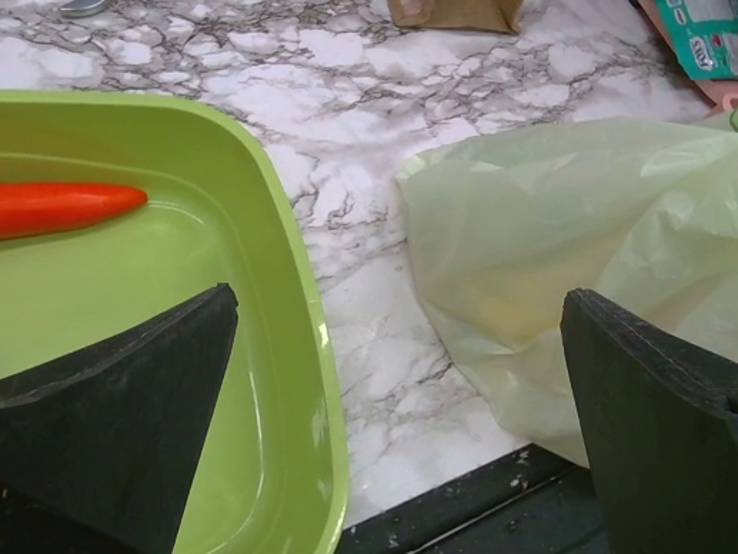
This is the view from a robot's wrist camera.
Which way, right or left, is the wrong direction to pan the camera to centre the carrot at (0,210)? Right.
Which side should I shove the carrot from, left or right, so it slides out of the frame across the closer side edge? Right.
